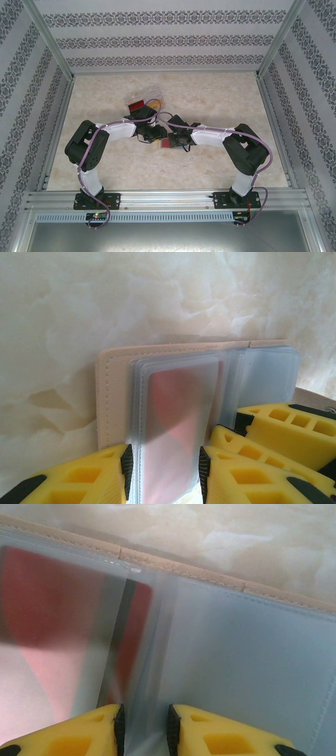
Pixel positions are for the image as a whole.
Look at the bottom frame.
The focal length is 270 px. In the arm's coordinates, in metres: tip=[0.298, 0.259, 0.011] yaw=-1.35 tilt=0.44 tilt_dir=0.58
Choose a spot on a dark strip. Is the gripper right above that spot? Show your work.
Dark strip: pixel (127, 613)
Spot straight below the gripper: (149, 716)
Error right in the image ≈ -0.006 m
Error up in the image ≈ 0.036 m
Image right, in the arm's axes = (cos(yaw), sin(yaw)) = (cos(-1.35), sin(-1.35)) = (0.219, -0.976)
Image up, in the arm's axes = (-sin(yaw), cos(yaw)) = (0.976, 0.219)
Move = error right * image right + error up * image up = -0.006 * (0.219, -0.976) + 0.036 * (0.976, 0.219) = (0.034, 0.014) m
Target = tip + move = (0.298, 0.259) + (0.034, 0.014) = (0.332, 0.273) m
Length of the move = sqrt(0.034^2 + 0.014^2) = 0.037 m
Lined up (within 0.02 m)? 0.037 >= 0.02, so no
